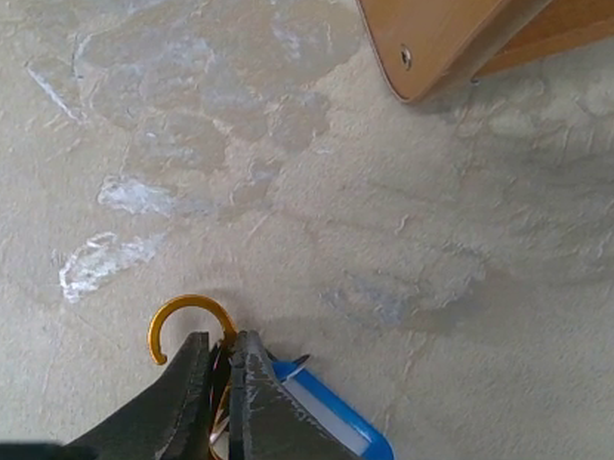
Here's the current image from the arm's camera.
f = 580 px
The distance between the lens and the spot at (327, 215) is 0.17 meters.
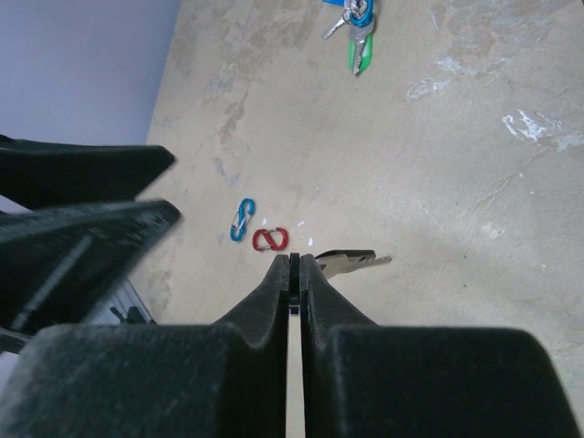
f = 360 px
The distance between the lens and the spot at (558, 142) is 0.19 meters.
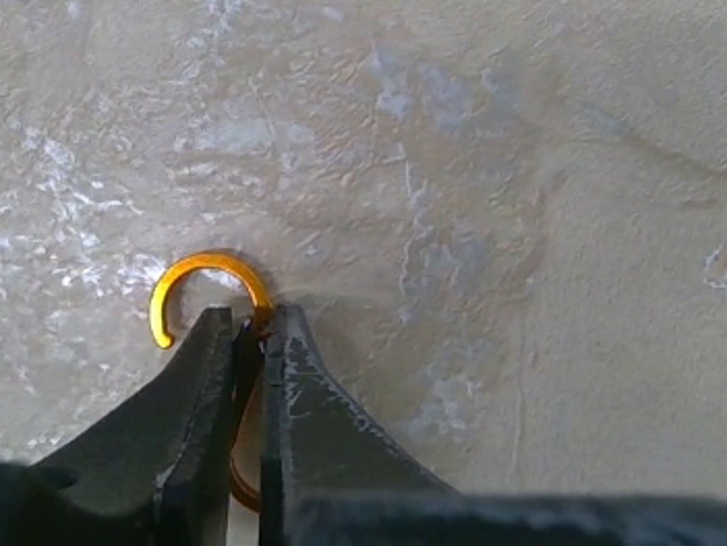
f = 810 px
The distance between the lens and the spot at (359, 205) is 0.15 meters.
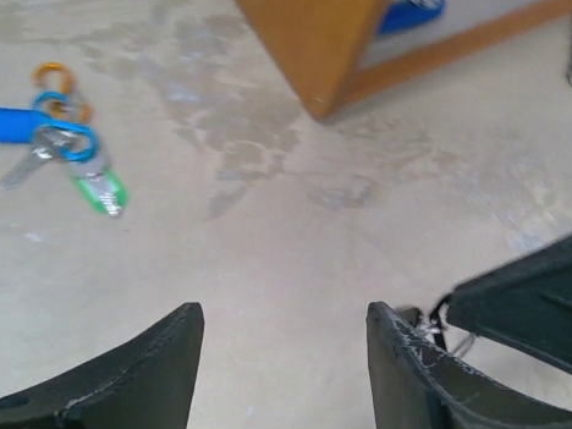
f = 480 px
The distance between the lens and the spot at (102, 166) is 0.32 meters.
